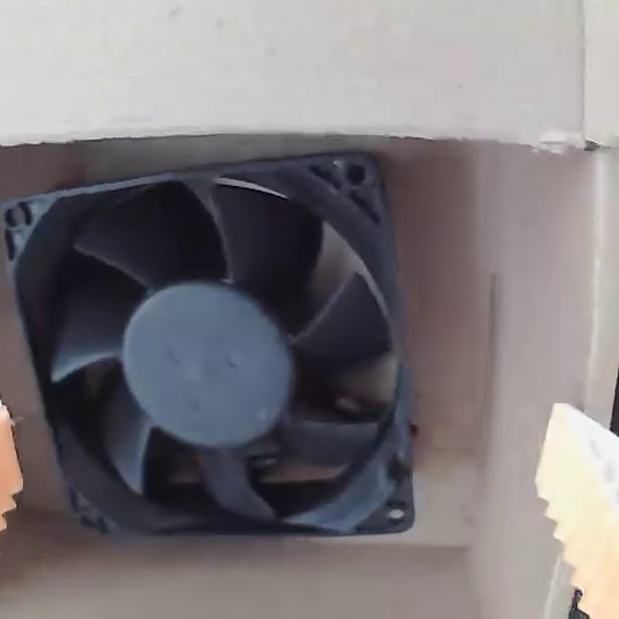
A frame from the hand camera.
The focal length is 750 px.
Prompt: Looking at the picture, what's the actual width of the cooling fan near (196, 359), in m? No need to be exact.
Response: 0.09 metres, roughly.

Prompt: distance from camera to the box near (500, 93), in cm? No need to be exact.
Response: Maybe 9 centimetres.

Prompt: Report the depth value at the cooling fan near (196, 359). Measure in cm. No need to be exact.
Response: Somewhere near 17 centimetres.

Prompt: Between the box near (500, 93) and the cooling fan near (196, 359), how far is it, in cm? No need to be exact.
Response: Around 10 centimetres, point to point.

